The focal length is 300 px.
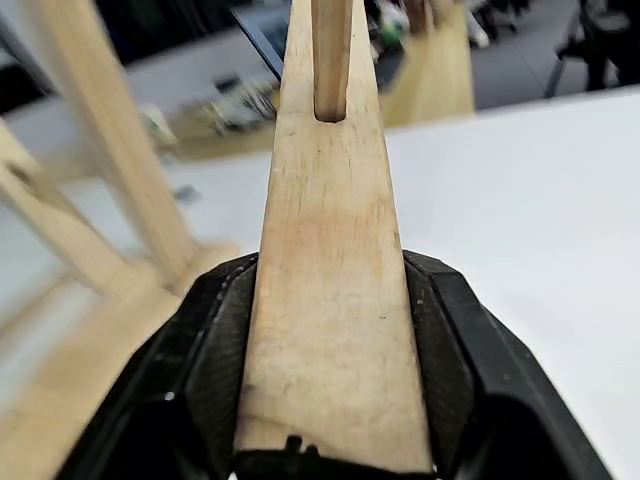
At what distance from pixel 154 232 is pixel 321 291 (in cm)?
20.9

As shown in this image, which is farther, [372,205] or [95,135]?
[95,135]

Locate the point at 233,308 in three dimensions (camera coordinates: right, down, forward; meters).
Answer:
(-0.021, 0.013, 0.070)

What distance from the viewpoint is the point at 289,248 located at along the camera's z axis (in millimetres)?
89

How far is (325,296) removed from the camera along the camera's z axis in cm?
8.1

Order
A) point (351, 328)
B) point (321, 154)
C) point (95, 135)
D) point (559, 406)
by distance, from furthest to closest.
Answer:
point (95, 135), point (321, 154), point (351, 328), point (559, 406)

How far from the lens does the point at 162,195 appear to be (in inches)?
9.38

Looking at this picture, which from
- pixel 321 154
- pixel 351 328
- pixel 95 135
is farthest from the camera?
pixel 95 135

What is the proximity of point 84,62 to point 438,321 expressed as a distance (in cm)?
23.6

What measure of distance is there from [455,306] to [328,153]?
7.0 cm

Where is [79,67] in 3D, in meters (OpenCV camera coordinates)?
(-0.143, -0.106, 0.174)

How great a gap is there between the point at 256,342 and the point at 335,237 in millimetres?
37

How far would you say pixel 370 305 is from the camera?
7.9 cm

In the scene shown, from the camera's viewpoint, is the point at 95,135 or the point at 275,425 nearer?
the point at 275,425

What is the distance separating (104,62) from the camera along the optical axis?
186 mm

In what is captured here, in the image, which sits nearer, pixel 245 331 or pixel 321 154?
pixel 245 331

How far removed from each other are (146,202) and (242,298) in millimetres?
195

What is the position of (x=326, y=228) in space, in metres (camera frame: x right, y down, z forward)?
(0.000, -0.007, 0.093)

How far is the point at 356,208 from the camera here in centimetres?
9.7

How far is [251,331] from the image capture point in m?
0.076

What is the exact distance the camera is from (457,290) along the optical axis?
0.219 feet

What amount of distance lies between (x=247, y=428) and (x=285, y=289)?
33 millimetres

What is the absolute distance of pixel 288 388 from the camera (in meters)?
0.069
